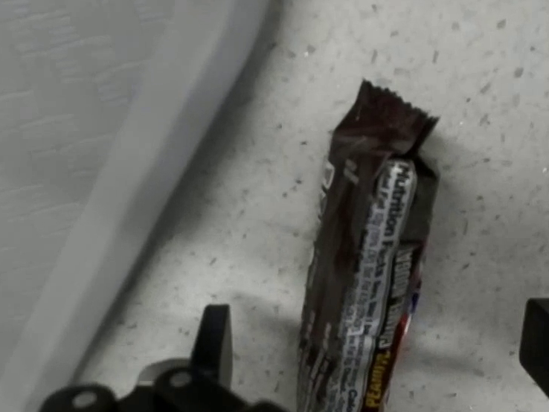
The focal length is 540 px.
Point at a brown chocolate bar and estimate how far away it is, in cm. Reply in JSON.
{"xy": [380, 183], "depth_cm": 13.5}
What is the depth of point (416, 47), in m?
0.147
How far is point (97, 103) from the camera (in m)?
0.147
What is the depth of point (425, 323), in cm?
18.9
